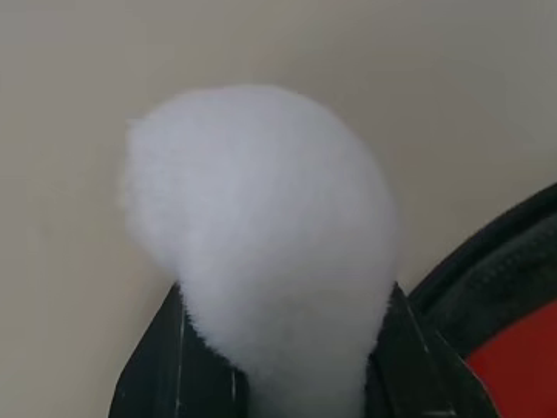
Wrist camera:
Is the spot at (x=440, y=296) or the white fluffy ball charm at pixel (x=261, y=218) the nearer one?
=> The white fluffy ball charm at pixel (x=261, y=218)
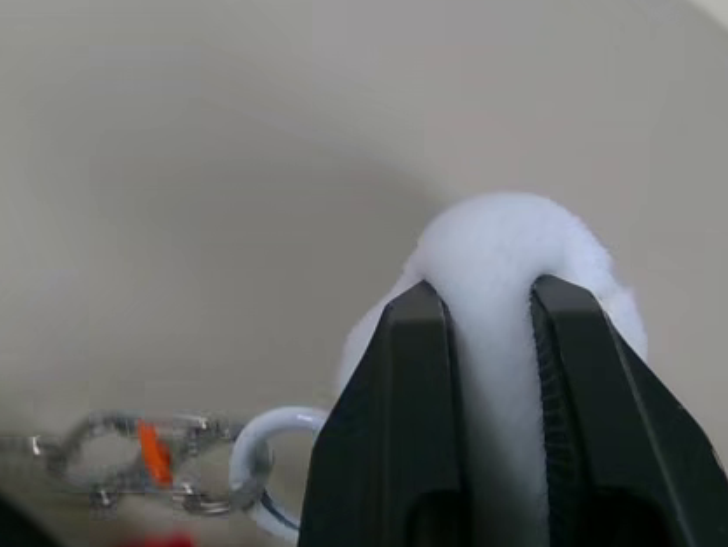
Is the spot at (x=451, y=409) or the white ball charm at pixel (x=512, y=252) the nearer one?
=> The spot at (x=451, y=409)
